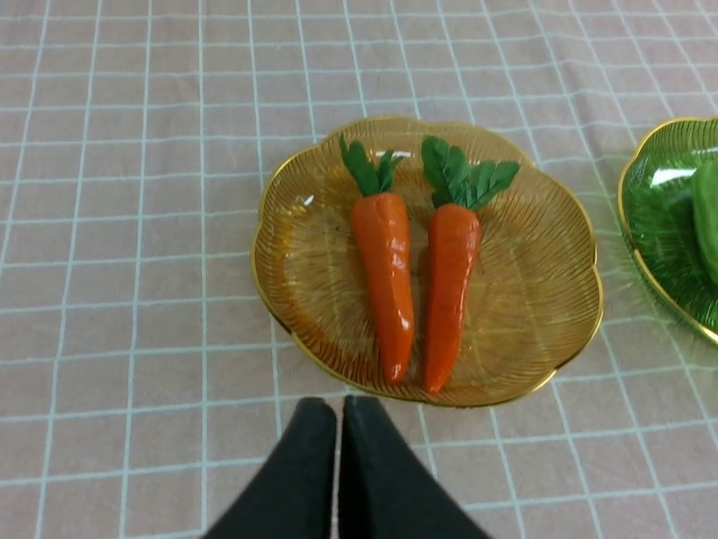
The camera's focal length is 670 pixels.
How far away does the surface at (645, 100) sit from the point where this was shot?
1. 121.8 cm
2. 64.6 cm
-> 2
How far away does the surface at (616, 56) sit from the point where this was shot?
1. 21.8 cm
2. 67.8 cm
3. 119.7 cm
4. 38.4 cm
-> 2
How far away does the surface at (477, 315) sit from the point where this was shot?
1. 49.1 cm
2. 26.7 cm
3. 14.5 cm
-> 1
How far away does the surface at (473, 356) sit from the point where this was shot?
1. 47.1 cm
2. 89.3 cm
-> 1
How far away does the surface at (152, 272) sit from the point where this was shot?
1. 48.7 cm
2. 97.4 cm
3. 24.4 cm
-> 1
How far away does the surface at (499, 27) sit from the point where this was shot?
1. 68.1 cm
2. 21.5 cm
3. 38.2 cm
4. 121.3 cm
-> 1
